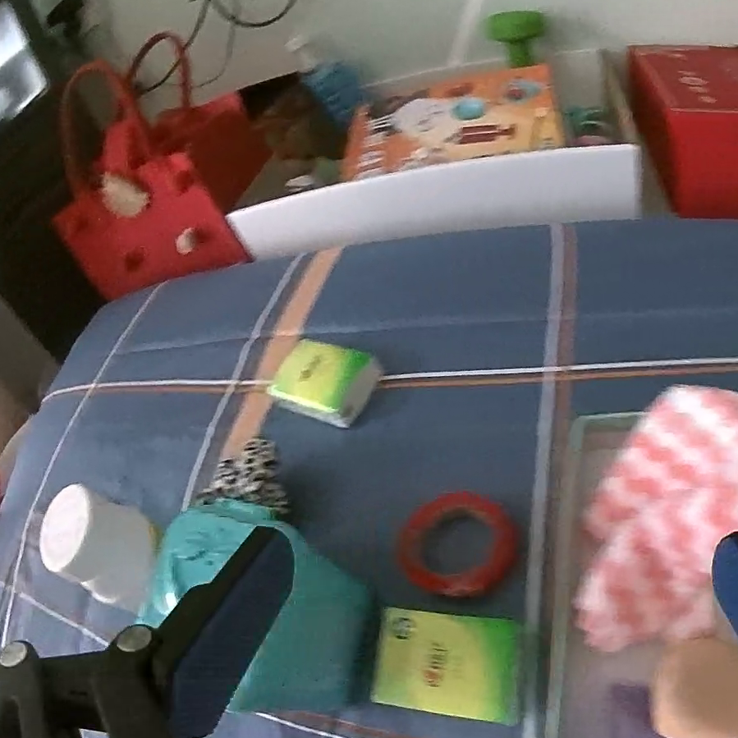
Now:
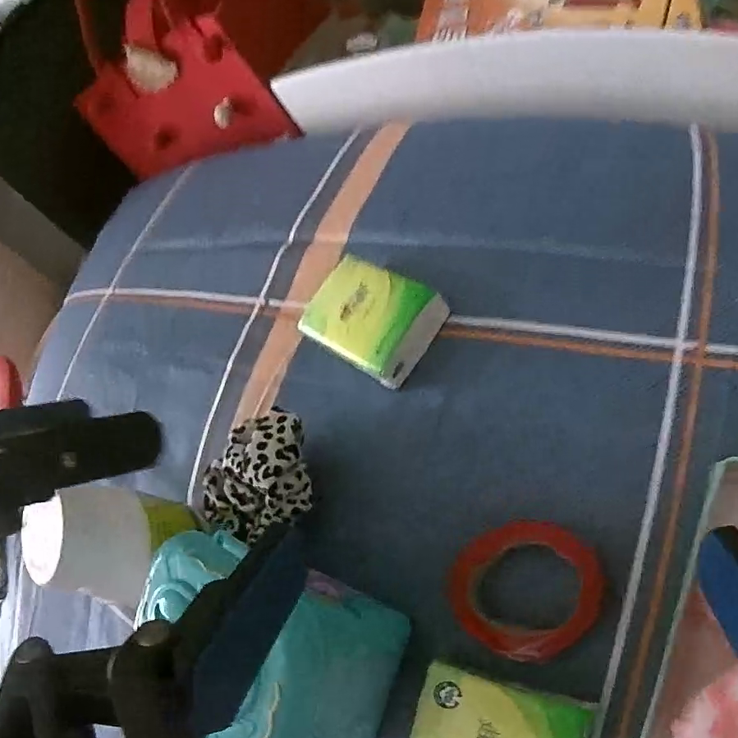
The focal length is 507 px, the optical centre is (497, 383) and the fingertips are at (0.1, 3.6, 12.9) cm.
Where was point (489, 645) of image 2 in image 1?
[432, 587]
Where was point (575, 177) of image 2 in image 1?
[468, 270]
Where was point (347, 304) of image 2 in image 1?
[306, 369]
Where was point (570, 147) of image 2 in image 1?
[463, 250]
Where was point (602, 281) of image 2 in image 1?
[492, 338]
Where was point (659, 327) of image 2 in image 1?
[536, 360]
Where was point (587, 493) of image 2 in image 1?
[494, 474]
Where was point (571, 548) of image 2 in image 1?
[486, 510]
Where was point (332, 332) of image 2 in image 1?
[295, 390]
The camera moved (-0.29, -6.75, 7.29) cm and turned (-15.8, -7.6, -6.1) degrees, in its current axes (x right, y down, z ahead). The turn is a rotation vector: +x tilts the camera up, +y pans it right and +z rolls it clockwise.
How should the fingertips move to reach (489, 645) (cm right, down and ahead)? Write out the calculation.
Match in image 1: (432, 587)
Lens distortion: significant, but it mostly cancels in the depth
Corrected for the turn = (432, 587) rotated by (15.8, 7.6, 6.1) degrees = (489, 432)
Parallax in y = 432 - 645 = -213 px
Pixels from centre = 432 - 383 = 49 px
Depth = (focal length · move down - pixels from centre · move ahead) / parallax = (507 · (-6.75) - 49 · 7.29) / (-213) = (-3422.25 - 357.21) / (-213) = -3779.46 / (-213) = 17.7 cm
Right of the camera ≈ -0.3 cm
Down from the camera ≈ 10.1 cm
Offset = (right, down, depth) - fingertips = (-0.3, 10.1, 17.7) - (0.1, 3.6, 12.9) = (-0.4, 6.5, 4.8) cm
Between the fingers? no
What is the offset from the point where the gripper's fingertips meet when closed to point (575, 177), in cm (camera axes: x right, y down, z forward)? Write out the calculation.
Match in image 1: (468, 270)
Lens distortion: too large to triangulate
Depth by eye ≈ 26.0 cm
Right of the camera ≈ 4.3 cm
Down from the camera ≈ -11.3 cm
Offset = (right, down, depth) - fingertips = (4.3, -11.3, 26.0) - (0.1, 3.6, 12.9) = (4.2, -14.9, 13.1) cm
Between the fingers? no
